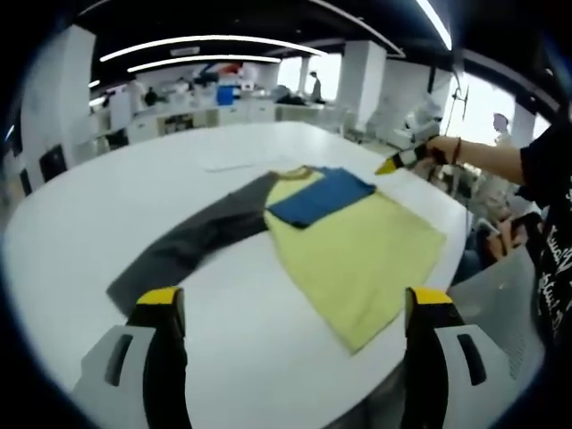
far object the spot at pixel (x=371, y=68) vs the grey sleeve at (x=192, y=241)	spot at pixel (x=371, y=68)
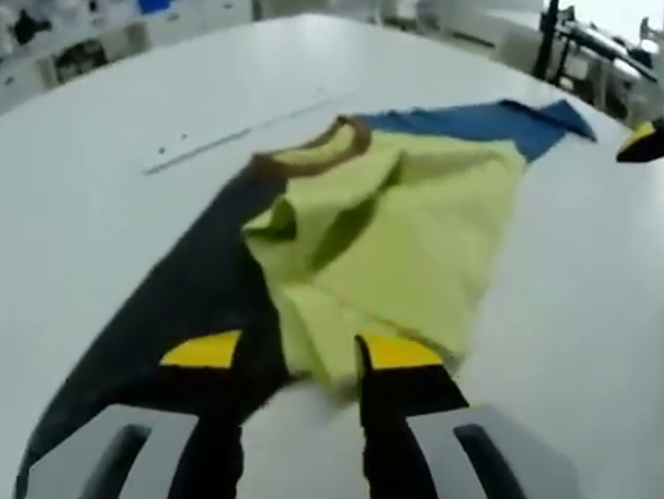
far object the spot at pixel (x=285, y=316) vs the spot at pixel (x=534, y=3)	spot at pixel (x=534, y=3)
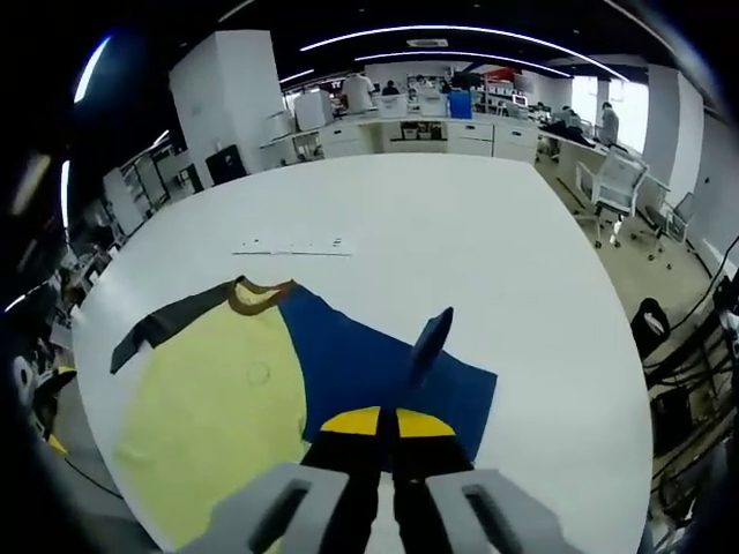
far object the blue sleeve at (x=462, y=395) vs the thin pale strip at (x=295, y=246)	thin pale strip
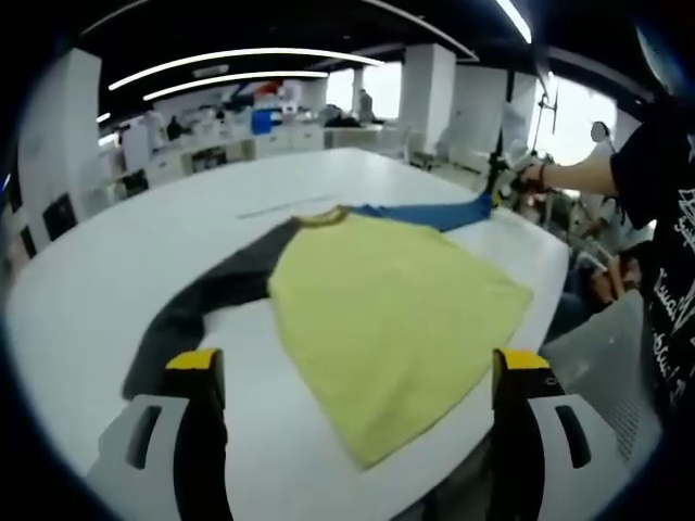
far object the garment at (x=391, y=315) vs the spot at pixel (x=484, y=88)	spot at pixel (x=484, y=88)
